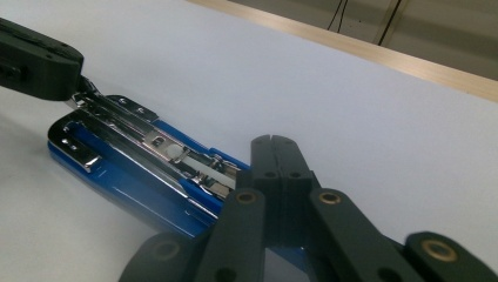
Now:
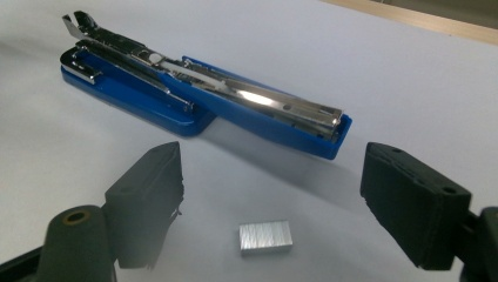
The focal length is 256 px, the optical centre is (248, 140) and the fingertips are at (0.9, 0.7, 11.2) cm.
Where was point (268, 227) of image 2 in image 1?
out of view
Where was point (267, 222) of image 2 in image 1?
out of view
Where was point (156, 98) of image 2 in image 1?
[171, 199]
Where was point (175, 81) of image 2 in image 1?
[203, 193]
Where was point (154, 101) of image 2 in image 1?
[168, 203]
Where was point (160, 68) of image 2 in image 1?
[181, 168]
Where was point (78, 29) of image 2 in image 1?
[73, 99]
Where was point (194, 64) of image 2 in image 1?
[225, 162]
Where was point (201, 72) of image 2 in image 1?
[234, 175]
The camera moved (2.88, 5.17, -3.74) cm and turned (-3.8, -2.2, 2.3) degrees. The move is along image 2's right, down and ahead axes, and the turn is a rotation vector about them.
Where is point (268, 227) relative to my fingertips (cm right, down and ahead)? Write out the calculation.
In image 1: out of view, so can't triangulate
Depth ≈ 12.5 cm
Right of the camera = (x - centre x) · depth / focal length = (268 - 248) · 12.5 / 256 = 1.0 cm
Down from the camera = (y - centre y) · depth / focal length = (227 - 140) · 12.5 / 256 = 4.2 cm
Offset = (right, down, depth) - fingertips = (1.0, 4.2, 12.5) - (0.9, 0.7, 11.2) = (0.1, 3.5, 1.3) cm
Would the fingertips close on that exact spot? no
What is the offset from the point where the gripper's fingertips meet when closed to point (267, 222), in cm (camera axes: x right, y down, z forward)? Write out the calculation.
In image 1: out of view, so can't triangulate
Depth ≈ 12.6 cm
Right of the camera = (x - centre x) · depth / focal length = (267 - 248) · 12.6 / 256 = 0.9 cm
Down from the camera = (y - centre y) · depth / focal length = (222 - 140) · 12.6 / 256 = 4.0 cm
Offset = (right, down, depth) - fingertips = (0.9, 4.0, 12.6) - (0.9, 0.7, 11.2) = (0.0, 3.3, 1.4) cm
Would the fingertips close on that exact spot? no
